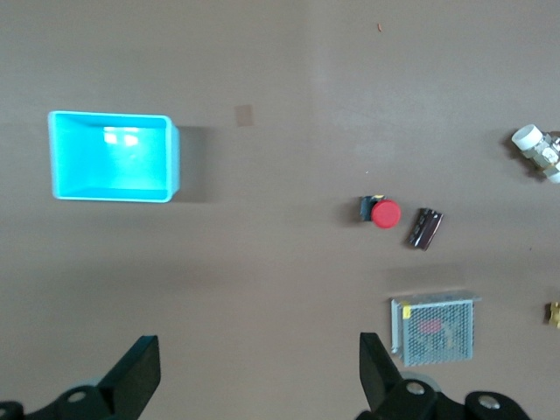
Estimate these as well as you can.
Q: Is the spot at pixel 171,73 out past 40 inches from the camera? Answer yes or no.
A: No.
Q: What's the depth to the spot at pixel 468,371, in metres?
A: 0.573 metres.
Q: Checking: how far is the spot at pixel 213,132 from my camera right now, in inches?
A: 19.3 inches.
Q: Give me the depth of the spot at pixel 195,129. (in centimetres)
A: 48.9 centimetres.
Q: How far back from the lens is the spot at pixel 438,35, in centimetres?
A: 48.5 centimetres.
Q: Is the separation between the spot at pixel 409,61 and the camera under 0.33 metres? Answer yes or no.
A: No.
